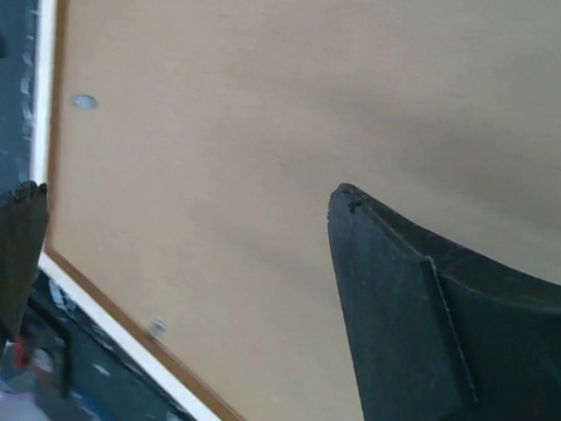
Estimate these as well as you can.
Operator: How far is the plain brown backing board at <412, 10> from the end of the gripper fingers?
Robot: Distance is 102 mm.
